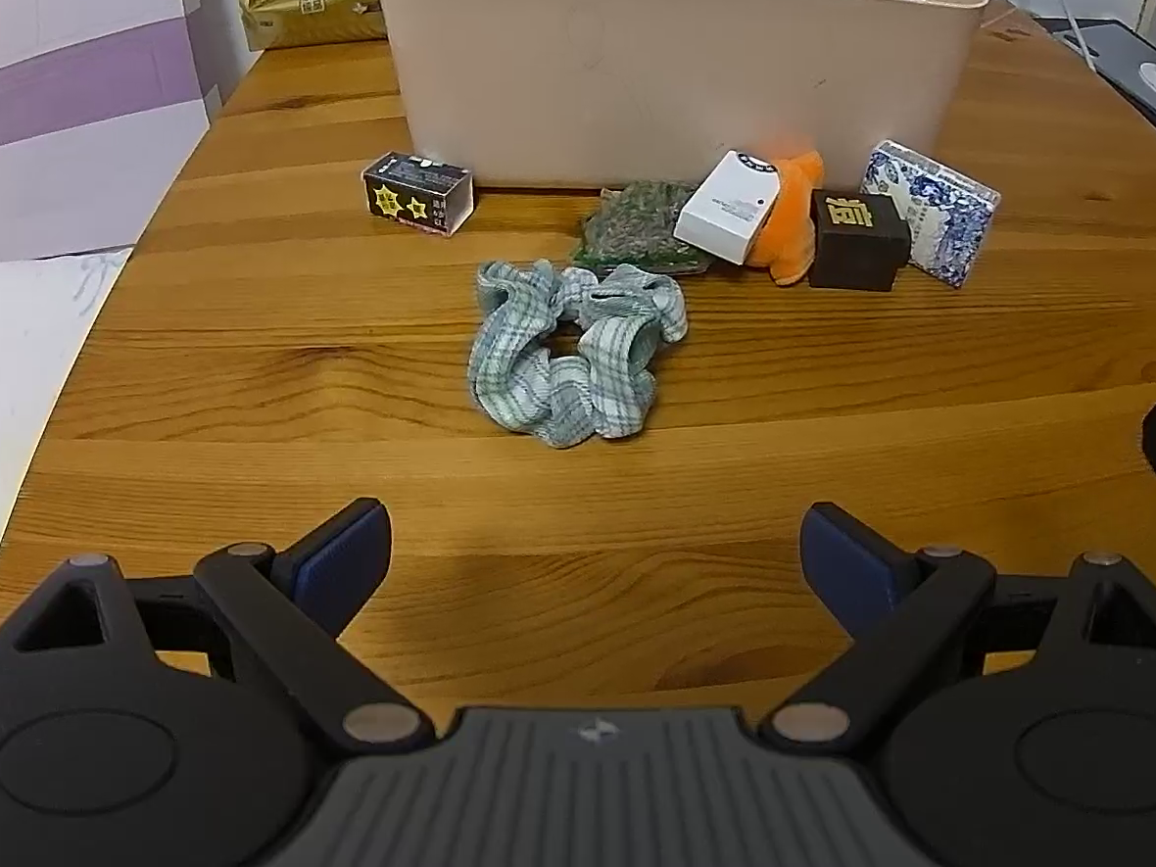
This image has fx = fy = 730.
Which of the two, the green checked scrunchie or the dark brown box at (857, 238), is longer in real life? The green checked scrunchie.
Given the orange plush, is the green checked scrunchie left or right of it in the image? Left.
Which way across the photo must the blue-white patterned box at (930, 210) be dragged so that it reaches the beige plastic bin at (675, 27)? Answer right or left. Left.
